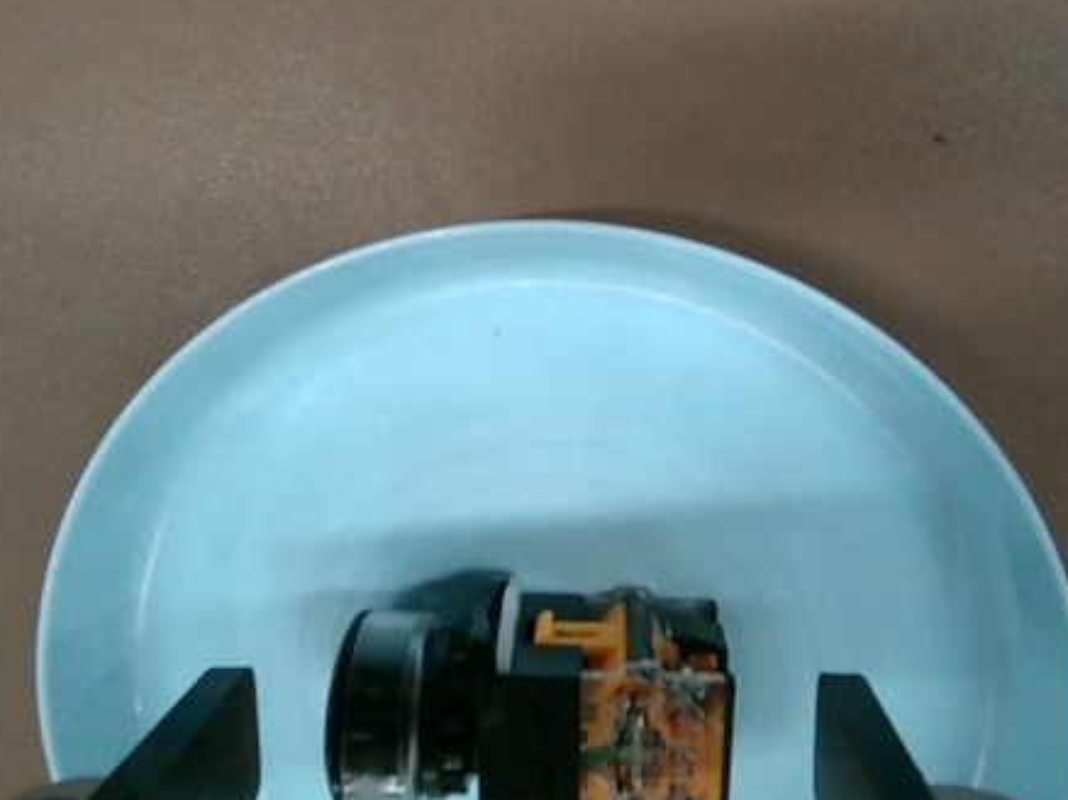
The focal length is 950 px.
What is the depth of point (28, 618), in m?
0.19
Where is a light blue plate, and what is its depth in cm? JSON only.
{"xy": [583, 406], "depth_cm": 16.7}
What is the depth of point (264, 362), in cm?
16.4
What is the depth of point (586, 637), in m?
0.16
